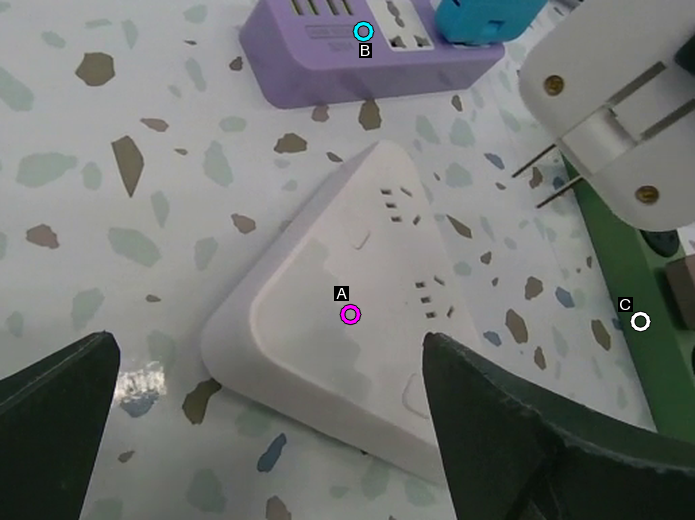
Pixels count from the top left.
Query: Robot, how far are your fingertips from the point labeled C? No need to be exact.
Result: Around 27 cm, I'd say.
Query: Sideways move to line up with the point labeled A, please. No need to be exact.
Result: About 3 cm to the right, I think.
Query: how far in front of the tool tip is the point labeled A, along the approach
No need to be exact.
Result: Approximately 3 cm.
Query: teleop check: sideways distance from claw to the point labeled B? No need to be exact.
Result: Just about 4 cm to the right.
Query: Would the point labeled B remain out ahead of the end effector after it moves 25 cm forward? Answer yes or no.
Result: no
